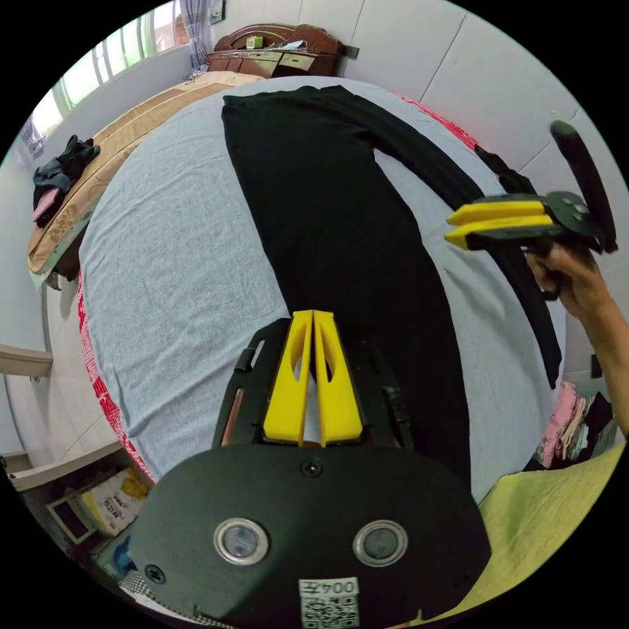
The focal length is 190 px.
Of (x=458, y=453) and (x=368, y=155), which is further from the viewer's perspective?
(x=368, y=155)

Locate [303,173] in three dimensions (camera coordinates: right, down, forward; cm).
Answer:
(-1.7, -21.4, 24.9)

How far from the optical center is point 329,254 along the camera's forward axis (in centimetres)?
22.8

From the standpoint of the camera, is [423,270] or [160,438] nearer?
[160,438]

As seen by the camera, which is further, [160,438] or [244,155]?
[244,155]

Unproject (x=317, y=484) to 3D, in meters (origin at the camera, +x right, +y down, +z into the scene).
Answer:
(0.001, 0.048, 0.042)

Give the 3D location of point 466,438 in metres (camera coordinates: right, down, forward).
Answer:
(0.239, 0.192, 0.206)

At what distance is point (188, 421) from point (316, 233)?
0.273 metres

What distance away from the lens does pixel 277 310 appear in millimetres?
213

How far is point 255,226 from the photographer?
0.231m

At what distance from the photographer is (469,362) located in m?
0.235

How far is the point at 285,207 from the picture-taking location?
0.236m

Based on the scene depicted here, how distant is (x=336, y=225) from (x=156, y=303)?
0.252 metres

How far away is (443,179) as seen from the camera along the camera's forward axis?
29.8 cm

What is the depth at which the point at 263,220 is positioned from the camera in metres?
0.232

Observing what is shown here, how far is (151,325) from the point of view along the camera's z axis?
0.614 ft

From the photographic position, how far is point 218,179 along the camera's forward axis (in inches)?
9.52

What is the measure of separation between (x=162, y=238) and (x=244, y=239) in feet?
0.420

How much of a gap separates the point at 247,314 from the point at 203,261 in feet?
0.304

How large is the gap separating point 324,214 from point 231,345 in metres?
0.200

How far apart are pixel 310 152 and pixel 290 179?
81 mm
